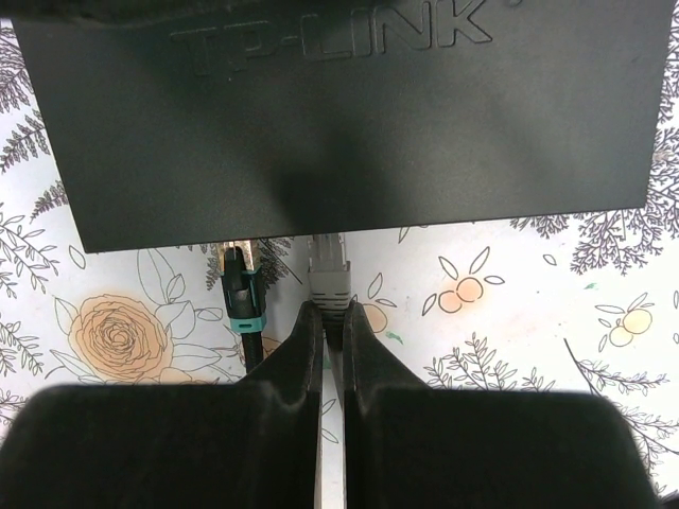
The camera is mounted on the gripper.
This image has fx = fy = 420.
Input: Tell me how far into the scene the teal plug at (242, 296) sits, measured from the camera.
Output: about 136 millimeters
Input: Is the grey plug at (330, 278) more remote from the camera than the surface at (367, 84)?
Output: yes
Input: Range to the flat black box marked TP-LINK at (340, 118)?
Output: about 105 millimeters
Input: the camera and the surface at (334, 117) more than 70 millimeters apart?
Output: yes
